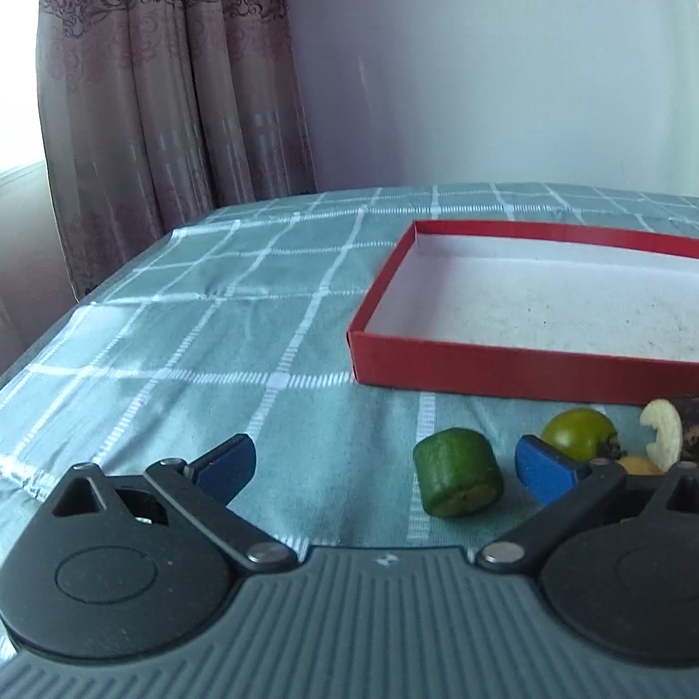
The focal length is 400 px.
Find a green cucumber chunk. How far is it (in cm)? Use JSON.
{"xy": [460, 479], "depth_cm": 14.0}
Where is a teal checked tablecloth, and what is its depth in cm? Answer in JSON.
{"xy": [210, 323], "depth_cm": 30.0}
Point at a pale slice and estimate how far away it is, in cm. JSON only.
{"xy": [664, 439], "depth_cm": 14.0}
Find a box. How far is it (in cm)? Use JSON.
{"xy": [586, 371], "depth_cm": 17.6}
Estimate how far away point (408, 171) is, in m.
1.176
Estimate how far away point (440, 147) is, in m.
1.098
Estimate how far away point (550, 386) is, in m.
0.188
